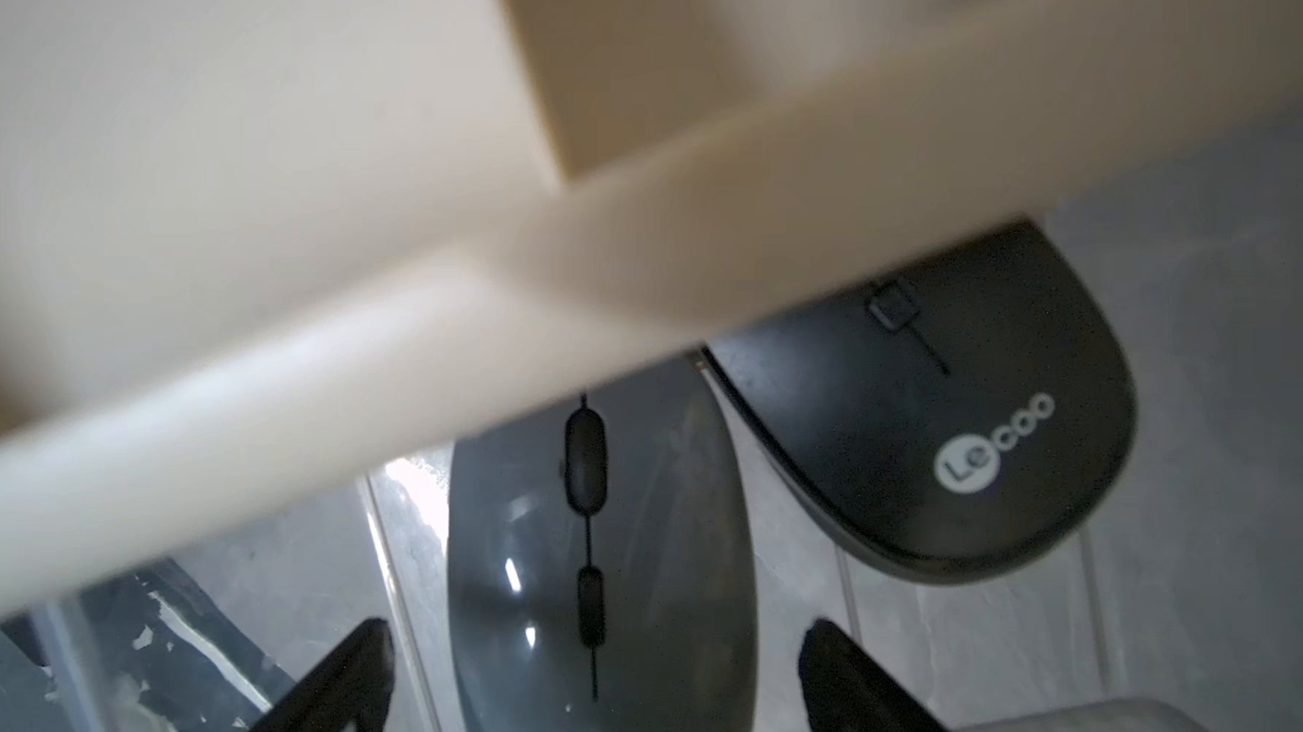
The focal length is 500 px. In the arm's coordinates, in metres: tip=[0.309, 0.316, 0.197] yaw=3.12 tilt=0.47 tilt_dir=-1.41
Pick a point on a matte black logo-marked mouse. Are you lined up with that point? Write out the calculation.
Matte black logo-marked mouse: pixel (945, 423)
Where the gripper would land: (627, 461)
Offset right in the image ≈ 0.058 m
Offset up in the image ≈ 0.042 m
Image right, in the arm's axes = (cos(yaw), sin(yaw)) = (cos(3.12), sin(3.12)) = (-1.000, 0.022)
Image up, in the arm's axes = (-sin(yaw), cos(yaw)) = (-0.022, -1.000)
Move = offset right × image right + offset up × image up = 0.058 × (-1.000, 0.022) + 0.042 × (-0.022, -1.000) = (-0.059, -0.041) m
Target = tip + move = (0.309, 0.316) + (-0.059, -0.041) = (0.250, 0.275) m
Distance to move = √((-0.059)² + (-0.041)²) = 0.072 m
Lined up (within 0.02 m)? 0.072 ≥ 0.02, so no
